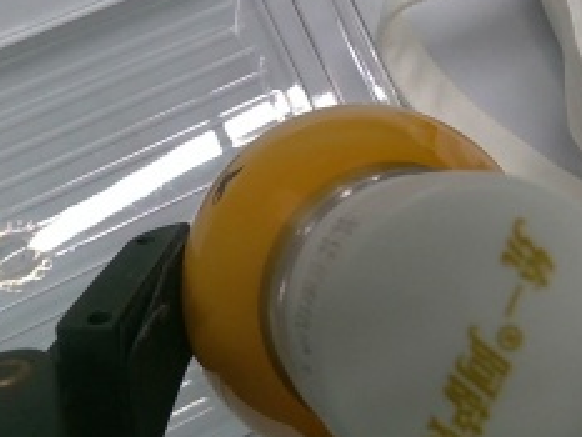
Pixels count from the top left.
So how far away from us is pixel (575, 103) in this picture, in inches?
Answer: 7.2 inches
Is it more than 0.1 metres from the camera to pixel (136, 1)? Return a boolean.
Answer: true
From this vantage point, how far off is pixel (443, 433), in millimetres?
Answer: 52 millimetres
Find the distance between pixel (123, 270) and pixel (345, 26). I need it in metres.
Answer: 0.174 metres
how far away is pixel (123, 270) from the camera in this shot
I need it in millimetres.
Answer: 83 millimetres
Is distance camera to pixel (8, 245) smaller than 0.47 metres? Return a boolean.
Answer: true
